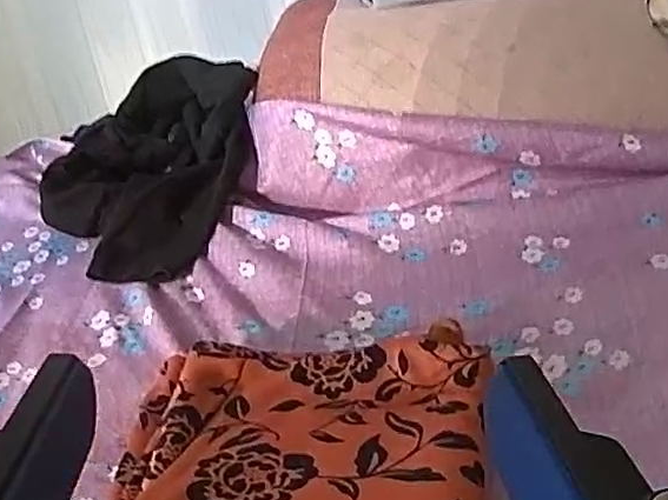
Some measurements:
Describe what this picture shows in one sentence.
A gripper is held over a folded orange cloth with a black floral pattern, on a purple flowered sheet with a crumpled black cloth lying nearby.
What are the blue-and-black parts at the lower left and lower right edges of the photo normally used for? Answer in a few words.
Gripping and picking things up
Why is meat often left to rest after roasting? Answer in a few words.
To help it keep its juices
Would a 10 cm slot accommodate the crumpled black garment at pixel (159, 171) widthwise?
No.
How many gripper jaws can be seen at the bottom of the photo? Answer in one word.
Two
